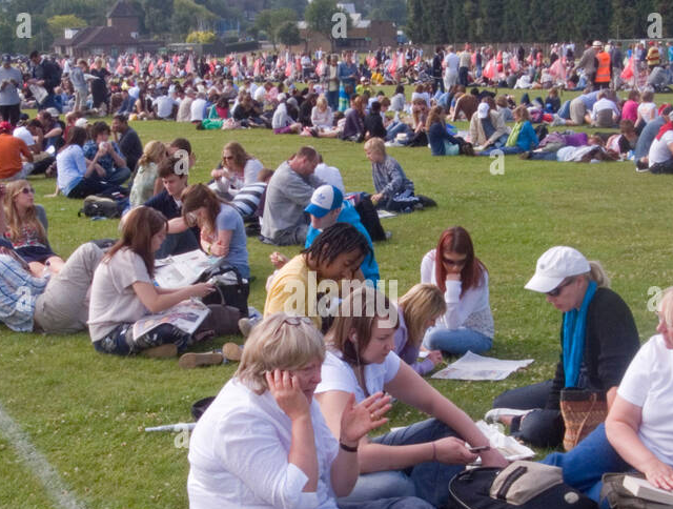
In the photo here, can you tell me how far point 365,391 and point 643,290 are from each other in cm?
579

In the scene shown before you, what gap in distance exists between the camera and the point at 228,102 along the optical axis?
1361 inches

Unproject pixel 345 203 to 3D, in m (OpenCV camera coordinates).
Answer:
(0.09, -0.51, 12.71)

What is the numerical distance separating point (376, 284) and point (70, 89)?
1293 inches

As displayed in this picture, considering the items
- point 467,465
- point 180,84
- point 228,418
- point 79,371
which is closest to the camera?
point 228,418

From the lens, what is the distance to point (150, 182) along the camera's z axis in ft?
50.3

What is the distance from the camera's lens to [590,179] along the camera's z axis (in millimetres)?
20322

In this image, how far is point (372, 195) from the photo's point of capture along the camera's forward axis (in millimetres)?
17532

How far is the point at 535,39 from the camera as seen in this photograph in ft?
229

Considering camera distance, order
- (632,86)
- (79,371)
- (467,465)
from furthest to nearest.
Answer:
(632,86) → (79,371) → (467,465)

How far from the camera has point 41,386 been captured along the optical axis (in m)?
9.30

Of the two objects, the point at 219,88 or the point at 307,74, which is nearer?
the point at 219,88

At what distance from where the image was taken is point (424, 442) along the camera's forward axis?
6.51 m

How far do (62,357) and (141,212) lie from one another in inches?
54.4

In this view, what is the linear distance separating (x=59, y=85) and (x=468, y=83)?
15373mm

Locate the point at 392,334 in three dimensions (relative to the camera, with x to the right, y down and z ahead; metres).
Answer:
(0.29, 0.42, 6.52)

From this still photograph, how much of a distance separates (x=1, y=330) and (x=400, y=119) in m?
20.7

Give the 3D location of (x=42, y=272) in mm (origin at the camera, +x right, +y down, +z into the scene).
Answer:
(-2799, 177, 11991)

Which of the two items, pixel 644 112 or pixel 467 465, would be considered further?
pixel 644 112

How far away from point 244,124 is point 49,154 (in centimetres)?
1104

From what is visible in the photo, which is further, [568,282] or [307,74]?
[307,74]

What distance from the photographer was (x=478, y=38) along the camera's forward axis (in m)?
74.8

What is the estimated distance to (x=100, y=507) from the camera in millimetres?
6717
